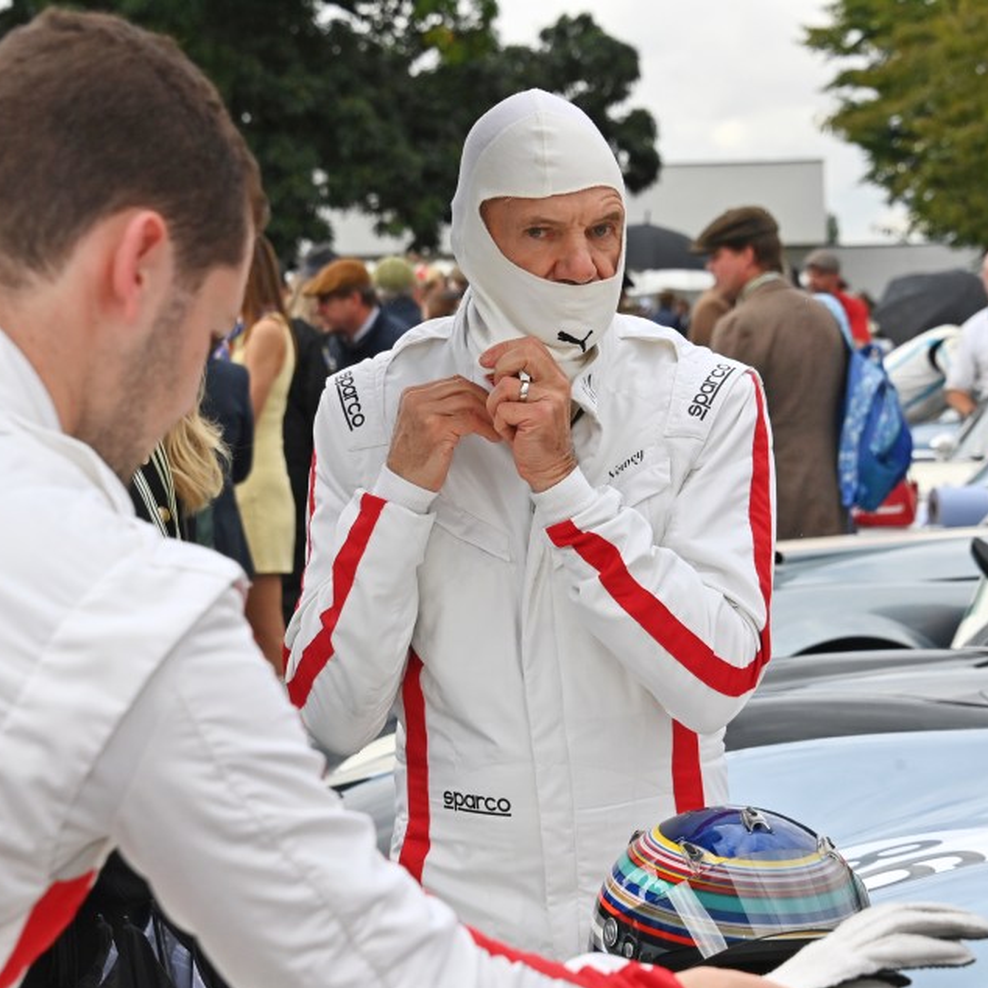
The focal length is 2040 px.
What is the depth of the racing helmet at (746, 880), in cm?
241.2
